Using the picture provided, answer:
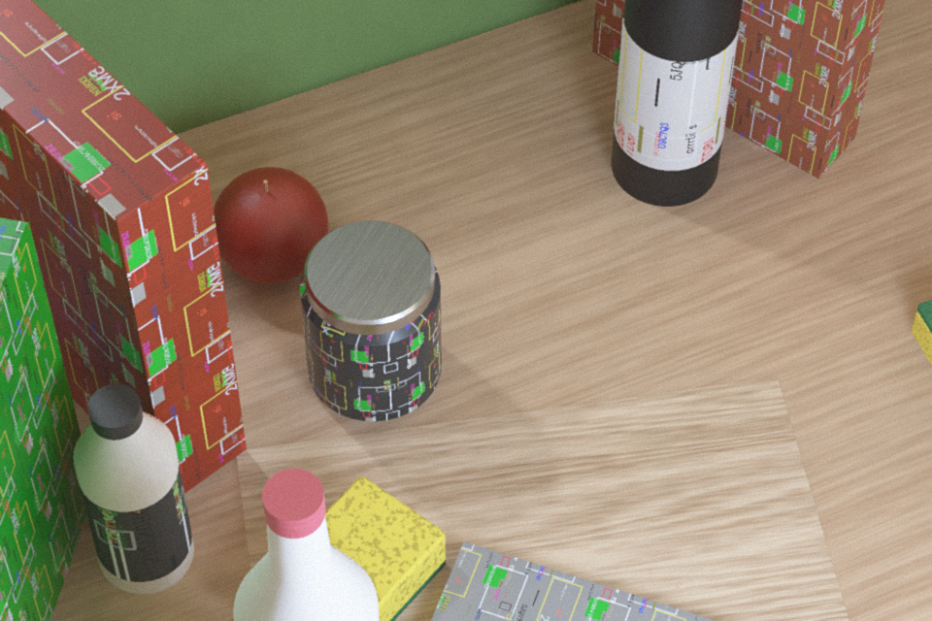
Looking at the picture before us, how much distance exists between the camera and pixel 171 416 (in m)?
1.391

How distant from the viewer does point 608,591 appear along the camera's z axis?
55.49 inches

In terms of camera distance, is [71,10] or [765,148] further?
[765,148]

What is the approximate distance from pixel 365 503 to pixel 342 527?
2.2cm

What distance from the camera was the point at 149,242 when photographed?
49.52 inches

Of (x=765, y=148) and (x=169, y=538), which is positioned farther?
(x=765, y=148)

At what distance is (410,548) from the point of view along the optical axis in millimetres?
1397

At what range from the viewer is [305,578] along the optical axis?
45.28 inches

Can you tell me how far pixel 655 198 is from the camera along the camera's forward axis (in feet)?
5.242

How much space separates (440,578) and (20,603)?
25.9 centimetres

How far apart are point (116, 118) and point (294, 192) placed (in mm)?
269

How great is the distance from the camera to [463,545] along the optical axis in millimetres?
1428

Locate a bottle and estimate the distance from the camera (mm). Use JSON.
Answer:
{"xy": [133, 493], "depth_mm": 1329}

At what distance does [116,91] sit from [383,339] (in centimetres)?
24.7

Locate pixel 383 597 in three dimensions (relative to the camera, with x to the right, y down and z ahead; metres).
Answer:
(-0.049, 0.172, 1.378)

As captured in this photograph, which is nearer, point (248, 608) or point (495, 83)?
point (248, 608)

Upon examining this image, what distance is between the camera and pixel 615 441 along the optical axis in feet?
4.884

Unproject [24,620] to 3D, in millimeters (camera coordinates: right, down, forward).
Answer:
(-261, 183, 1356)
